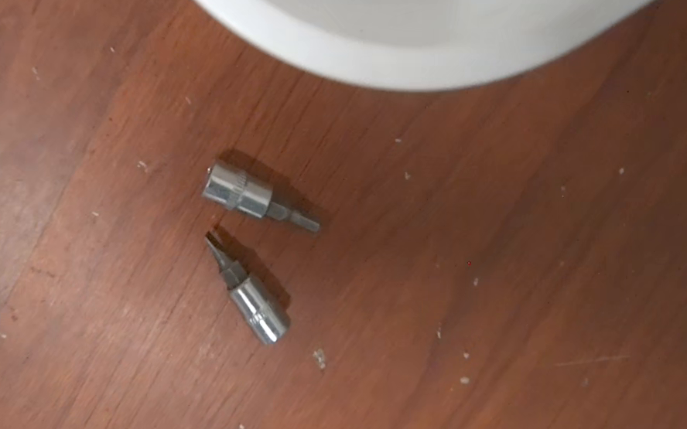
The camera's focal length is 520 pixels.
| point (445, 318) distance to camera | 0.165 meters |
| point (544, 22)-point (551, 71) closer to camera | point (544, 22) |
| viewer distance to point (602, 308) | 0.176 meters |
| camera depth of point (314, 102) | 0.141 meters |
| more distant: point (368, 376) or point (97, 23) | point (368, 376) |
